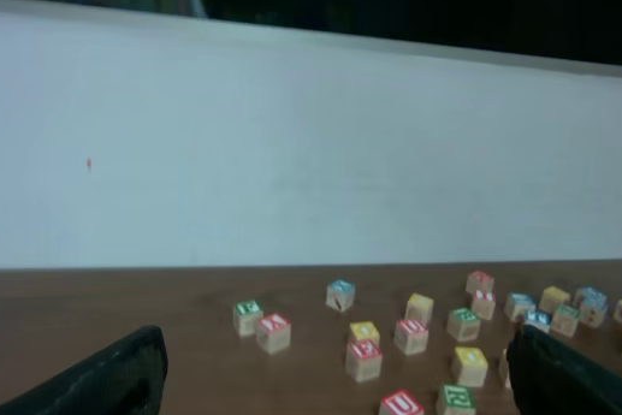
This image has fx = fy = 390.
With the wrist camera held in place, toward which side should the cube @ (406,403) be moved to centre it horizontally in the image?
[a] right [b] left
[b] left
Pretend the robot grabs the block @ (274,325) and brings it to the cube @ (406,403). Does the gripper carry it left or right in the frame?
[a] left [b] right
[b] right
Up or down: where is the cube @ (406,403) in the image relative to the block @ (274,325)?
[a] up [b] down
[b] down
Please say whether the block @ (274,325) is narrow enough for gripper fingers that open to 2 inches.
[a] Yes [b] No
[a] Yes
